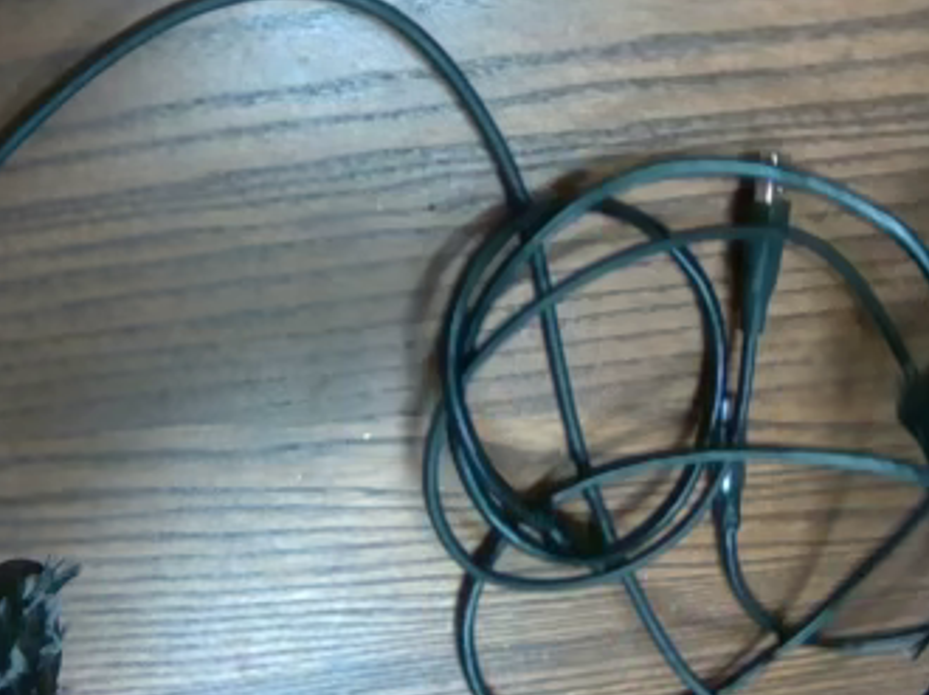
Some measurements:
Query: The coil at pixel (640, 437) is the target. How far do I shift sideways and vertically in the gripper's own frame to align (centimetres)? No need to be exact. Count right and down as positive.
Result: [4, 8]
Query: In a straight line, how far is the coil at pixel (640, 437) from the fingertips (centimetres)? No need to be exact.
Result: 17
